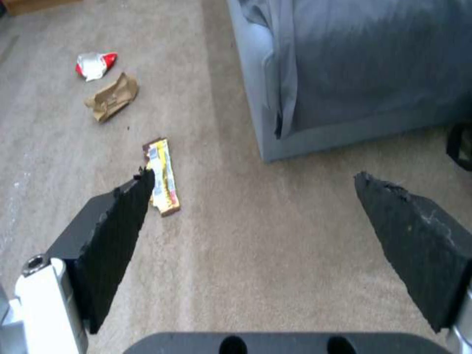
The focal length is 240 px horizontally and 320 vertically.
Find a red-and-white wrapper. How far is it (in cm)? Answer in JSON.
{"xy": [92, 65], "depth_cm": 97.5}
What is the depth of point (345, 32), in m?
0.411
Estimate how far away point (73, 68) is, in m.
1.039
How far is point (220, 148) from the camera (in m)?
0.726
